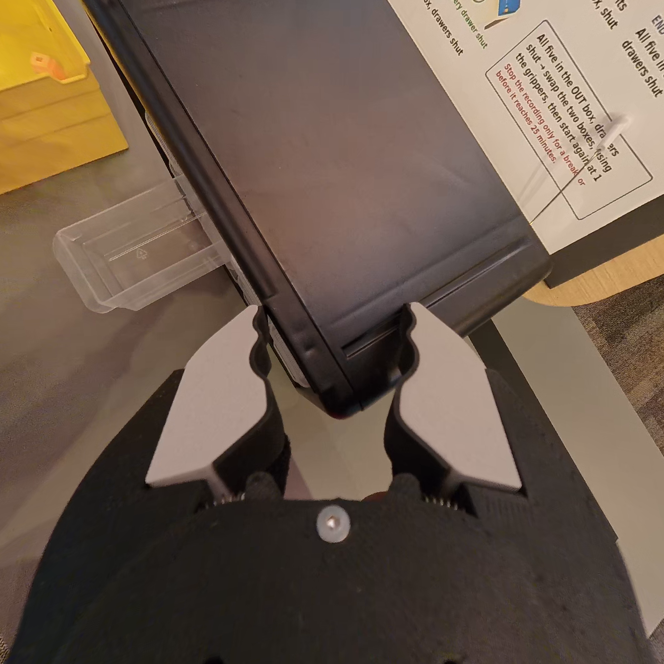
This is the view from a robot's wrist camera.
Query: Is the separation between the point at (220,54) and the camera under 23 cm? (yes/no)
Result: yes
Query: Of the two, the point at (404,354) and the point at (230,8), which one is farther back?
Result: point at (230,8)
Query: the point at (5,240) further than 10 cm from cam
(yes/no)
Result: yes
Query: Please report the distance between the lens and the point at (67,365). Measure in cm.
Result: 29.1
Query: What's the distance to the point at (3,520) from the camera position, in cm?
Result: 26.0
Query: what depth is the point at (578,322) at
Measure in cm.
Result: 43.3
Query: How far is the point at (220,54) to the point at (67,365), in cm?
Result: 31.8
